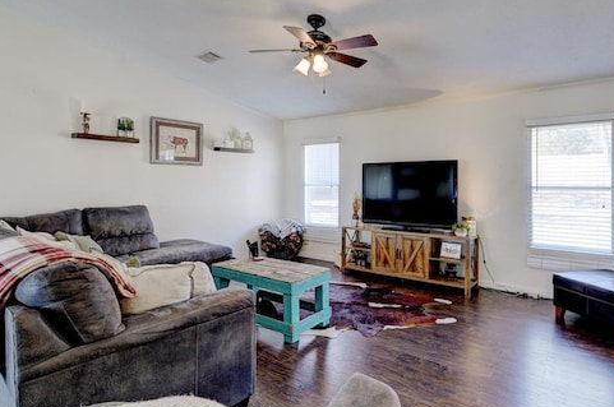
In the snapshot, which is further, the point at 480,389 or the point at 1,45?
the point at 1,45

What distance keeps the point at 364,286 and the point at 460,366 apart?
6.49 feet

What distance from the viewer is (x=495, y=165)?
4.14 m

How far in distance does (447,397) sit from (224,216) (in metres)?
4.19

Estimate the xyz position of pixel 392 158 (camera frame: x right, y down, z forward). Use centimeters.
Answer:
(125, -65, 508)

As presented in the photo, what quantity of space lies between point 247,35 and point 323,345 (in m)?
2.96

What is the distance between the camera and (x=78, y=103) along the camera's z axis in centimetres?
432

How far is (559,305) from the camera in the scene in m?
3.22

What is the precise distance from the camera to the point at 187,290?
6.48ft

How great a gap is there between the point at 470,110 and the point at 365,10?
87.6 inches

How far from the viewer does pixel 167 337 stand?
1.74 meters

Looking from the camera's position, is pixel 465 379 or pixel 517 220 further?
pixel 517 220

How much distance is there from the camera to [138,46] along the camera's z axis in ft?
14.0

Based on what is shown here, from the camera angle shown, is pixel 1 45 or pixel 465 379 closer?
pixel 465 379

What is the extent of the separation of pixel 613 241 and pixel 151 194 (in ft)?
17.7

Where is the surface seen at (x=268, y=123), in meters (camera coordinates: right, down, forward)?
(-0.62, -1.38, 6.17)

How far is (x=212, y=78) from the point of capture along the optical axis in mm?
4888

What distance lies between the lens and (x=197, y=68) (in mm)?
4631

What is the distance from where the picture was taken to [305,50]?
287 cm

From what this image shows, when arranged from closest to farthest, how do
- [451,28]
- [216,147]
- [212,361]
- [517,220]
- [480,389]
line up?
[212,361], [480,389], [451,28], [517,220], [216,147]

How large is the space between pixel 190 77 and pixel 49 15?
153 centimetres

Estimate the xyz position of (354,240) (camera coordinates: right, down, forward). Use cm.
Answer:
(72, 54, 532)

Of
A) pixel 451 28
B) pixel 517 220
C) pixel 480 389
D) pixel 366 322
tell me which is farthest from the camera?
pixel 517 220
